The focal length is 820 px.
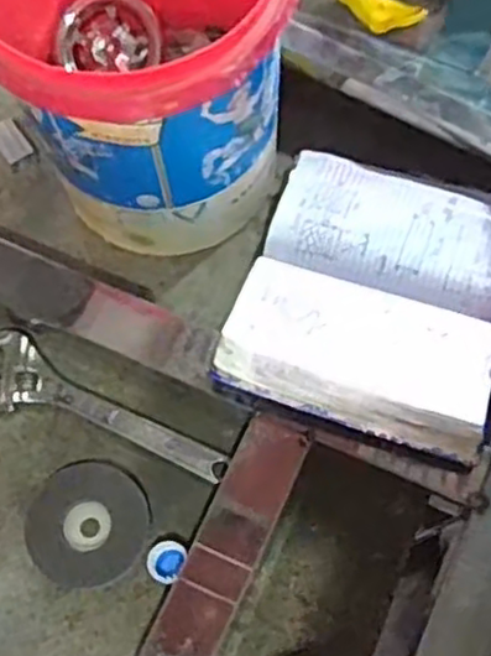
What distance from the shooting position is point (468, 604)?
572mm

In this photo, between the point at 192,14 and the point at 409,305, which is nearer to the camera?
the point at 409,305

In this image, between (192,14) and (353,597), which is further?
(192,14)

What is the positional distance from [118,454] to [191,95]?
29.4cm

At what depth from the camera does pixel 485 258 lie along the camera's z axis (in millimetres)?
687

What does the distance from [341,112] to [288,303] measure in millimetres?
228

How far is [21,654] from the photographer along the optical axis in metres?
0.625

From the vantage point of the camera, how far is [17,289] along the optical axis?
27.31 inches

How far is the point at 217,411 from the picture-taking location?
70.7cm

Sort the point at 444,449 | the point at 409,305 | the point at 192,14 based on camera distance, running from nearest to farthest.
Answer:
the point at 444,449 → the point at 409,305 → the point at 192,14

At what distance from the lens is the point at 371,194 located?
721 millimetres

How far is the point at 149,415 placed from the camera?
69.7 centimetres

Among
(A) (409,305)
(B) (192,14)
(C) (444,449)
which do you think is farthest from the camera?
(B) (192,14)

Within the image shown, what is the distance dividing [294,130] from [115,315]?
0.823 ft

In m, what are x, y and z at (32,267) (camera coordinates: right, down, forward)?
(-0.172, -0.047, 0.684)

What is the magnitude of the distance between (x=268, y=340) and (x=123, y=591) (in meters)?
0.227

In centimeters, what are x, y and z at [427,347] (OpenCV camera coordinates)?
(14.5, 1.6, 65.2)

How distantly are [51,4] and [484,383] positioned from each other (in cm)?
45.8

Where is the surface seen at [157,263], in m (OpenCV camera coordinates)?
(-0.078, -0.056, 0.753)

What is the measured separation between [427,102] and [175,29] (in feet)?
0.742

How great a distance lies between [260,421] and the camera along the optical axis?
2.066 ft

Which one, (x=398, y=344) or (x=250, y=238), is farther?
(x=250, y=238)

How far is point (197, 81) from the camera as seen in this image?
538 mm
